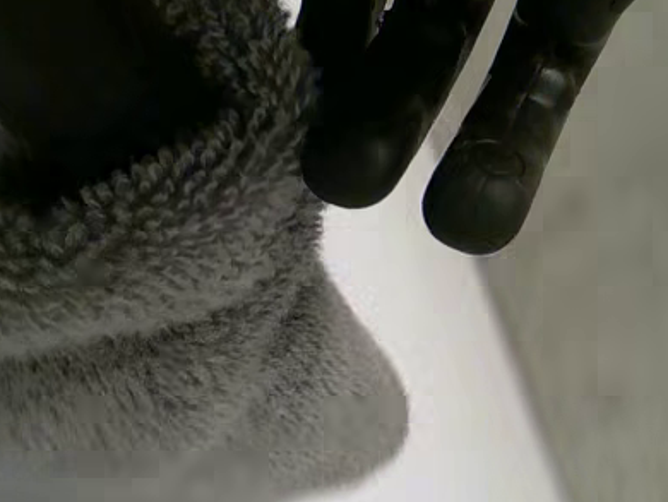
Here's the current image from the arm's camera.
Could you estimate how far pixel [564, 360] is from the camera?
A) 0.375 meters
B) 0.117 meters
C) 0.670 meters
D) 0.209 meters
C) 0.670 meters

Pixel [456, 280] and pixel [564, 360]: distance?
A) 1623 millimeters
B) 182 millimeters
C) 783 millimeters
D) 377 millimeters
B) 182 millimeters

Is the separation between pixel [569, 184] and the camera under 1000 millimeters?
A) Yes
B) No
A) Yes

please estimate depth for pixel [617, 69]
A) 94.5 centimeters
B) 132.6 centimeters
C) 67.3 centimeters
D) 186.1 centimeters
C) 67.3 centimeters

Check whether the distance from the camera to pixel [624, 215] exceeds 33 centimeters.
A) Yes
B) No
A) Yes

